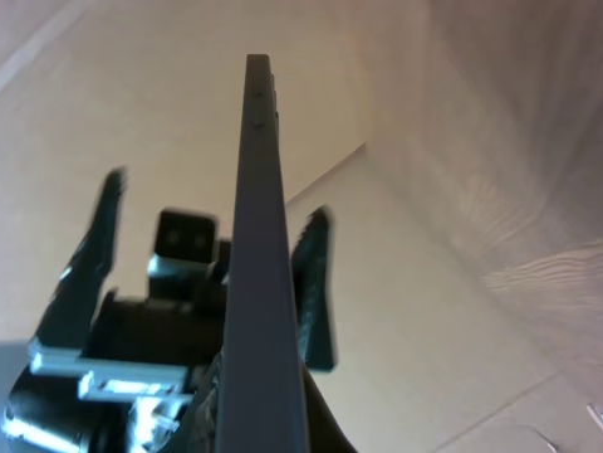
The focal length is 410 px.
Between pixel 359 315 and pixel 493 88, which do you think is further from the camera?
pixel 359 315

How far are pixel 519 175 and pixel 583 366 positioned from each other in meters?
0.451

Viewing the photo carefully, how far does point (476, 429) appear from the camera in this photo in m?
0.888

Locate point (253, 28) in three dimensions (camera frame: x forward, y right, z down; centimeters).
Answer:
(45.4, -5.5, -22.3)

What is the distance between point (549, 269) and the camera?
0.485 metres

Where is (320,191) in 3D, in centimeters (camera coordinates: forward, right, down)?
(103.4, 4.7, -8.7)

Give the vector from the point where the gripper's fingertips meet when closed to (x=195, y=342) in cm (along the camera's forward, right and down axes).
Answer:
(10.8, -4.6, 2.4)

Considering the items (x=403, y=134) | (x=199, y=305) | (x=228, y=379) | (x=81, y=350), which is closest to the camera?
(x=228, y=379)

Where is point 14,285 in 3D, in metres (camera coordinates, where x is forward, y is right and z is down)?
(0.571, -0.426, 0.087)

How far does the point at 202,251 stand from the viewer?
268mm

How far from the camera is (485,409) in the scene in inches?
34.99

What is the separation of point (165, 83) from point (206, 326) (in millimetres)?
323

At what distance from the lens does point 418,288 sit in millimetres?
950

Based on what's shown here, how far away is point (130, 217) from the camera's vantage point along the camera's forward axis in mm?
610

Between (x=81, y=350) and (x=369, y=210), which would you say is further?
(x=369, y=210)

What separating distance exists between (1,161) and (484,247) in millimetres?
651

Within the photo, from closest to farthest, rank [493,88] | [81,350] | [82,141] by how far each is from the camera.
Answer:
[81,350] < [493,88] < [82,141]

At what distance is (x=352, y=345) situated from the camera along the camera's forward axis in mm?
964

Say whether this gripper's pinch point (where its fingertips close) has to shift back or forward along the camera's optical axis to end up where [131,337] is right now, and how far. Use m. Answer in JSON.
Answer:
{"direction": "forward", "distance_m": 0.093}

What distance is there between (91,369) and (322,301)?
107 mm

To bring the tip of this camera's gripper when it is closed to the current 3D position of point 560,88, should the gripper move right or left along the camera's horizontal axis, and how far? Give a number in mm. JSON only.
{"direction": "right", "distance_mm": 164}

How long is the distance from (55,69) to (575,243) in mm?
493

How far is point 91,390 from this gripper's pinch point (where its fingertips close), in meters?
0.126

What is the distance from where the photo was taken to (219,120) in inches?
21.85

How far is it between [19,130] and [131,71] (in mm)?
123

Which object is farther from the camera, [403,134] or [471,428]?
[471,428]

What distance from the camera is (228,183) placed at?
714mm
